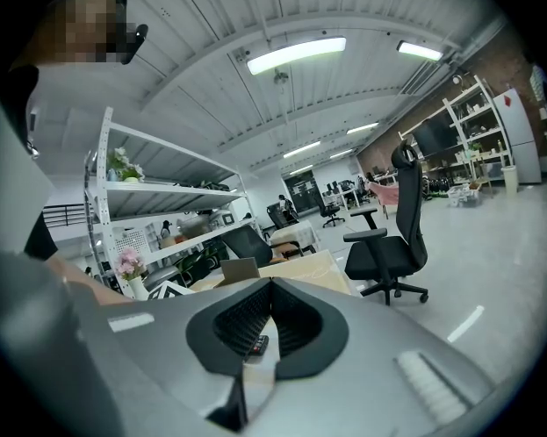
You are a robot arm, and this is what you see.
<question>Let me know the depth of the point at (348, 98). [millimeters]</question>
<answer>2090 mm</answer>
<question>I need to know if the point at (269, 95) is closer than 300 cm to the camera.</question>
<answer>Yes</answer>
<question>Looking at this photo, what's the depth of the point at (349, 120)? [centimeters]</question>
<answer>318.5 cm</answer>
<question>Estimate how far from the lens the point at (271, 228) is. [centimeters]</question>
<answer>532.3 cm</answer>
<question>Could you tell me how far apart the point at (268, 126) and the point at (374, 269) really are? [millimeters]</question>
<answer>3038 mm</answer>
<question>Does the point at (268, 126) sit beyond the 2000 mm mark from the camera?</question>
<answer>Yes</answer>
